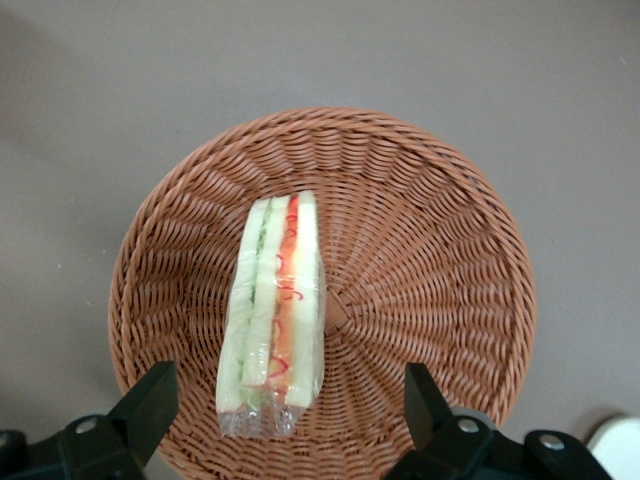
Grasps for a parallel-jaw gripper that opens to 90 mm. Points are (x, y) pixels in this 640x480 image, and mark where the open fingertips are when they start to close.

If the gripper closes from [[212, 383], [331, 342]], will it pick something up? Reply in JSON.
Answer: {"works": true}

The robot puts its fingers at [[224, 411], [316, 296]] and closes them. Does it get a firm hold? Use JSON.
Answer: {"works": false, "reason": "slips"}

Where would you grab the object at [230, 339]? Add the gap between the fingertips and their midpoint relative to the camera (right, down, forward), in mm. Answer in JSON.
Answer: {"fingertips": [[208, 341], [330, 353]], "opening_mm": 69, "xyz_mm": [-30, 57, 217]}

